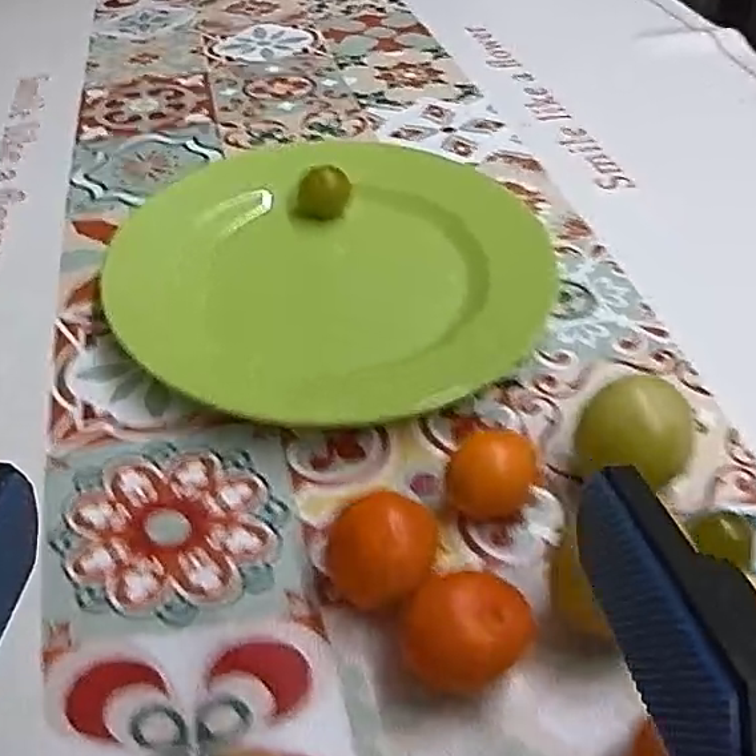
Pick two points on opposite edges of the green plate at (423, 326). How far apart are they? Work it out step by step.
Real span ≈ 21.6 cm
Edge pixels: (99, 284), (559, 284)
Span in pixels = 559 - 99 = 460 px
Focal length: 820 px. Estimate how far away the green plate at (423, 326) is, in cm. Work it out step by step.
Depth = focal length · real span / span in pixels = 820 · 21.6 / 460 = 38.5 cm
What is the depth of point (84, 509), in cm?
30.0
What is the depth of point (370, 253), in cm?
41.8
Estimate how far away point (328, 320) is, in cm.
37.9
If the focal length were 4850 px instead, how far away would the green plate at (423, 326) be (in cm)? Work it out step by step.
Depth = focal length · real span / span in pixels = 4850 · 21.6 / 460 = 227.7 cm
